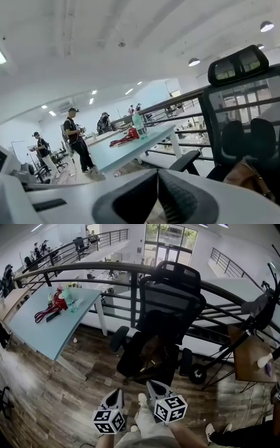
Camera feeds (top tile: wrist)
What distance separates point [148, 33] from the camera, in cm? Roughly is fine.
It's about 308 centimetres away.
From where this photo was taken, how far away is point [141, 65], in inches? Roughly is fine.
Around 152 inches.
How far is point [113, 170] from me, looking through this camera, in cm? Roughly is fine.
Point [113, 170] sits about 66 centimetres away.
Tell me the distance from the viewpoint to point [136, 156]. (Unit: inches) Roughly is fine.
That's 30 inches.
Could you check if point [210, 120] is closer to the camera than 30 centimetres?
No
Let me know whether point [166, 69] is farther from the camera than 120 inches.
Yes
